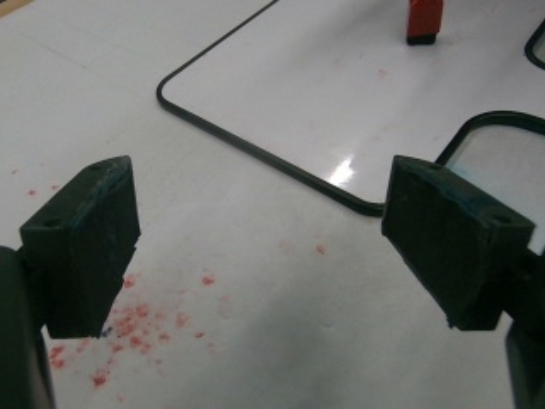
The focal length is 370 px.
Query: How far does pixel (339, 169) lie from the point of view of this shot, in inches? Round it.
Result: 7
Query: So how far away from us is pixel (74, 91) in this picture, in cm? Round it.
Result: 23
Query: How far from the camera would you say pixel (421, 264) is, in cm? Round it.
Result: 9
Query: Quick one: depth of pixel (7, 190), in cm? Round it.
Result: 18
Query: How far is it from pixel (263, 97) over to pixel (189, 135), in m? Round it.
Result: 0.05
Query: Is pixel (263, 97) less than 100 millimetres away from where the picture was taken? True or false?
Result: false
